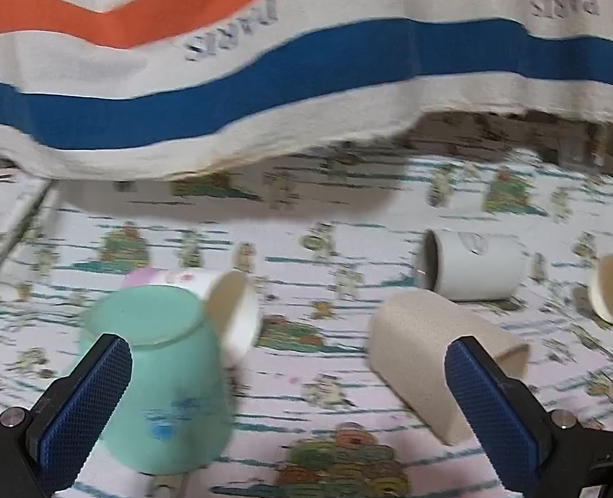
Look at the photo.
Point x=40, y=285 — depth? Approximately 39.8 cm
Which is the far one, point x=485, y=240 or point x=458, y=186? Point x=458, y=186
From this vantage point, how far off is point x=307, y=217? Approximately 43.9 cm
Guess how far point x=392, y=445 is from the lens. Approximately 20.7 cm
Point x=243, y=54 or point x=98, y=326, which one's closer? Point x=98, y=326
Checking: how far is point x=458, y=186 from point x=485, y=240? Approximately 9.2 cm
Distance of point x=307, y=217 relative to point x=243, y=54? Approximately 20.0 cm
